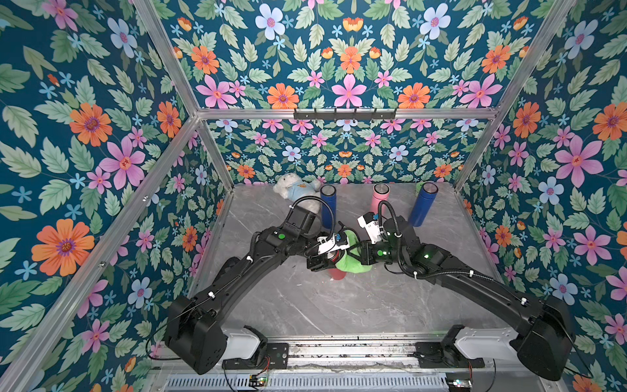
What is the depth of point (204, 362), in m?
0.418
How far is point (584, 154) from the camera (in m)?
0.650
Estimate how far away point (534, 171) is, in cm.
80.6
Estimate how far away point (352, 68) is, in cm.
83.2
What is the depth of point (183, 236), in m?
0.910
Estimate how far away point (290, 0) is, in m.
0.687
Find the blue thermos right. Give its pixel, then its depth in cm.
(423, 204), 96.5 cm
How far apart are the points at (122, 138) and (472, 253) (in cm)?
125.5
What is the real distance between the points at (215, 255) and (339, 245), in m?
0.613
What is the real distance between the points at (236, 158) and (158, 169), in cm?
42.7
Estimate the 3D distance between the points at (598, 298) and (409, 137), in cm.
78.3
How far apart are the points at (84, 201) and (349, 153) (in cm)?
89.9
